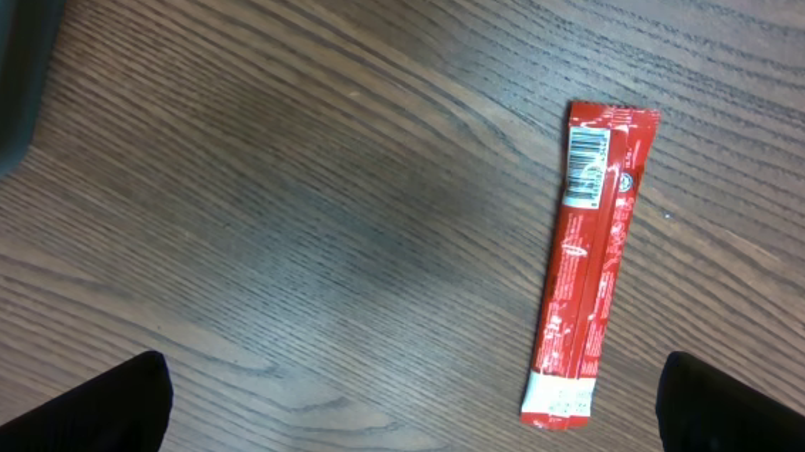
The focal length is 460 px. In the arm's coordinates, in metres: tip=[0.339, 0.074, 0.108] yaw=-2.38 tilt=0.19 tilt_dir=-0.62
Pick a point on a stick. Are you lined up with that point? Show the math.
Stick: at (589, 262)
Spot straight below the gripper: (415, 218)
Gap right in the image ≈ 0.077 m
Gap up in the image ≈ -0.015 m
Image right, in the arm's axes = (cos(yaw), sin(yaw)) = (cos(-2.38), sin(-2.38)) = (-0.724, -0.690)
Image up, in the arm's axes = (-sin(yaw), cos(yaw)) = (0.690, -0.724)
Move = gap right · image right + gap up · image up = 0.077 · (-0.724, -0.690) + (-0.015) · (0.690, -0.724) = (-0.066, -0.042) m
Target = tip + move = (0.339, 0.074) + (-0.066, -0.042) = (0.273, 0.032) m
Distance to move = √((-0.066)² + (-0.042)²) = 0.078 m
Lined up (within 0.02 m)? 0.078 ≥ 0.02, so no
